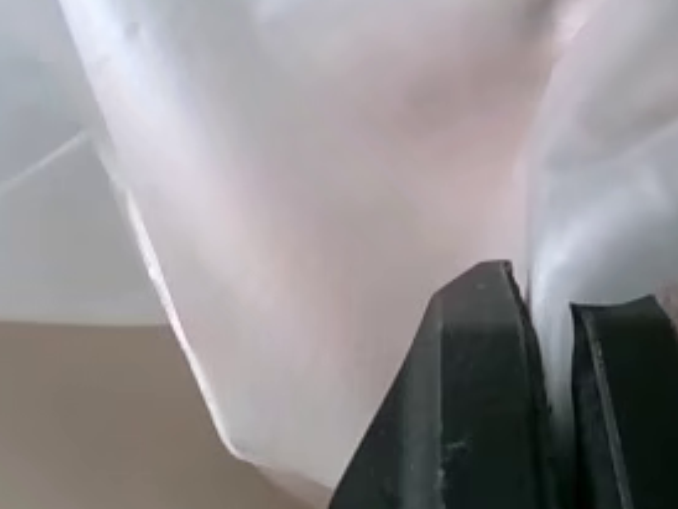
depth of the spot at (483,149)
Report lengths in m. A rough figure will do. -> 0.12
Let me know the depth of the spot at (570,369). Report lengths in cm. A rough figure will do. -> 7
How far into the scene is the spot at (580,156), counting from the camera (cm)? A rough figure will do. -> 9
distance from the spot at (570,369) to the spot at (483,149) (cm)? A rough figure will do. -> 5
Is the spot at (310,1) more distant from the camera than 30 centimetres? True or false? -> false
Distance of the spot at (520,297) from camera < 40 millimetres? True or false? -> false
